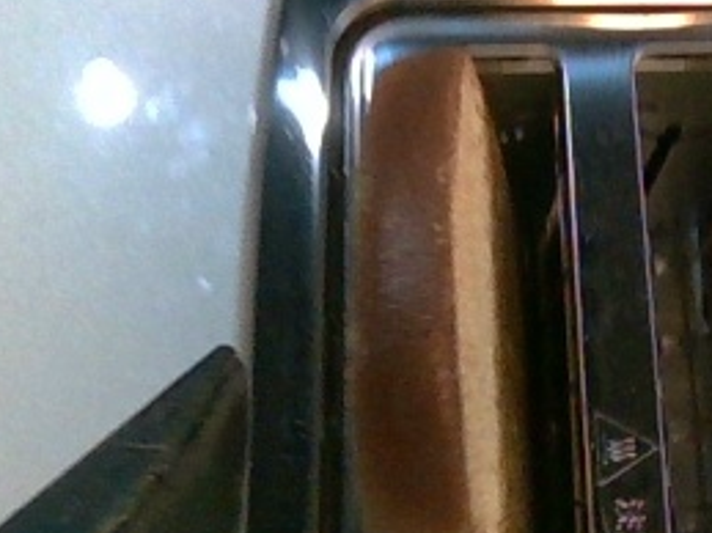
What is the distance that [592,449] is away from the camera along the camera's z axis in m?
0.215

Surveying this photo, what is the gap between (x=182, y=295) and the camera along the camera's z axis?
0.430 m

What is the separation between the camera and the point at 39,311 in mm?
432

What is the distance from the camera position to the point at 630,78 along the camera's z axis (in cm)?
23.8

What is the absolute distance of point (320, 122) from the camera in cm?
24.1

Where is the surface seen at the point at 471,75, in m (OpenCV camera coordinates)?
(0.022, -0.037, 0.212)

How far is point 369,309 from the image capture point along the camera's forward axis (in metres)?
0.180

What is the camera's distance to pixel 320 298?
230 mm

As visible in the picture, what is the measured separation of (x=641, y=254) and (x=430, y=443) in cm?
7.9

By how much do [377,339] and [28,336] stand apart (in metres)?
0.279

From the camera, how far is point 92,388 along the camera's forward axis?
1.386 feet

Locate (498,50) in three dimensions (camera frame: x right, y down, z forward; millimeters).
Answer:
(32, -49, 243)

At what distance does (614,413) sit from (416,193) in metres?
0.067

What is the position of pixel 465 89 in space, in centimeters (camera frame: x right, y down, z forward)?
(2.1, -3.3, 20.5)

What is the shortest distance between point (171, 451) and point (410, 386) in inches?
3.47

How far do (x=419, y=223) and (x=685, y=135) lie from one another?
133 millimetres

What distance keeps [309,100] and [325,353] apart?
0.056m

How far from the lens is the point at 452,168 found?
0.621 ft
